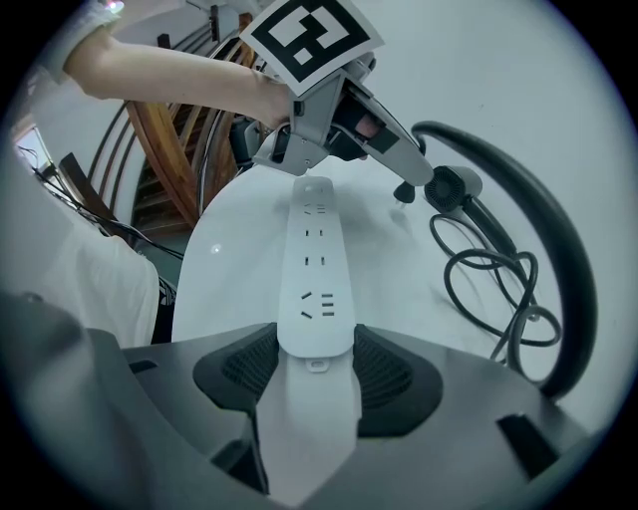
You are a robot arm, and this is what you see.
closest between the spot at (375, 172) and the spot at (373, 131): the spot at (373, 131)
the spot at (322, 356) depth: 0.084 m
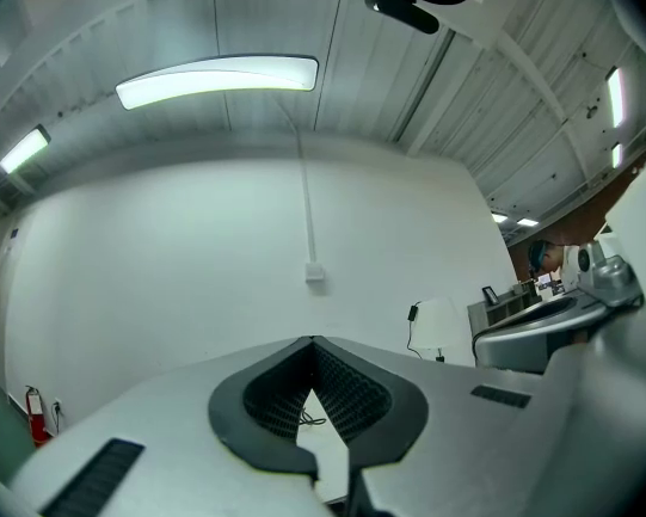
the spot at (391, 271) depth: 0.979 m
